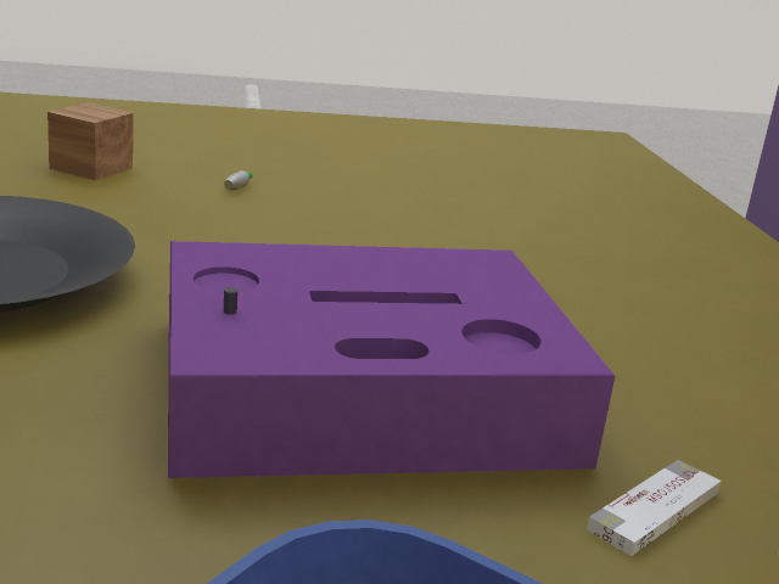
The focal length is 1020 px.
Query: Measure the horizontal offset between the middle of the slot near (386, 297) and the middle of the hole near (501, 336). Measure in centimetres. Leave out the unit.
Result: 6.0
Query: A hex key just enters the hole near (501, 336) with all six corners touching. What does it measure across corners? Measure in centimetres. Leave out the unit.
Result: 3.5
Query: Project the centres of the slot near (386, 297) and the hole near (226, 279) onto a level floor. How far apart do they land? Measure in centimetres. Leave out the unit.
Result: 7.5
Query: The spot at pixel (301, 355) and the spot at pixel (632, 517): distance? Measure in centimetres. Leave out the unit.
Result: 14.6
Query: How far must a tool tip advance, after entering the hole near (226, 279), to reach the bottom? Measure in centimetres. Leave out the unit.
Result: 0.3
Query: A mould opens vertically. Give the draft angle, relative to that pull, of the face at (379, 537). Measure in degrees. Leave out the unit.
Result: 0
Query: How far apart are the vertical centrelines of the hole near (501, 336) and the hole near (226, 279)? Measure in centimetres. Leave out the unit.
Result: 13.1
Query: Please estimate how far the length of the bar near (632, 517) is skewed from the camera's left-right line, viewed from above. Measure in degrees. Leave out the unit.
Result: 46
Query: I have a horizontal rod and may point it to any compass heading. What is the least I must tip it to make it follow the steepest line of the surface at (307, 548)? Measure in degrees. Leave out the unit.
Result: 90
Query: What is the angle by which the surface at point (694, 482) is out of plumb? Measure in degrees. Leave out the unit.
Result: 90
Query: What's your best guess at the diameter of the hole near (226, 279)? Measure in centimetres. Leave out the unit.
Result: 3.1
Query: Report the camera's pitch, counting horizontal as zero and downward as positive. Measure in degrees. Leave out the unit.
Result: 23
